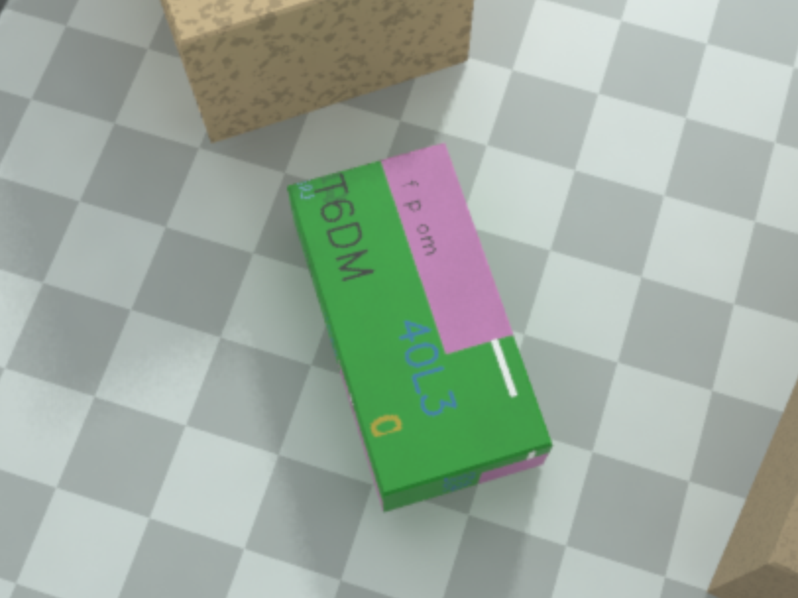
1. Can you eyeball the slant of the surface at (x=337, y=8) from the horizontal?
90°
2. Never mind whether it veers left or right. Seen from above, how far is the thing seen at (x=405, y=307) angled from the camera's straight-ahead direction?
17°
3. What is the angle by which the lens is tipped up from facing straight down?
22°
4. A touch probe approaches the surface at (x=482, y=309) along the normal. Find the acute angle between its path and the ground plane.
90°
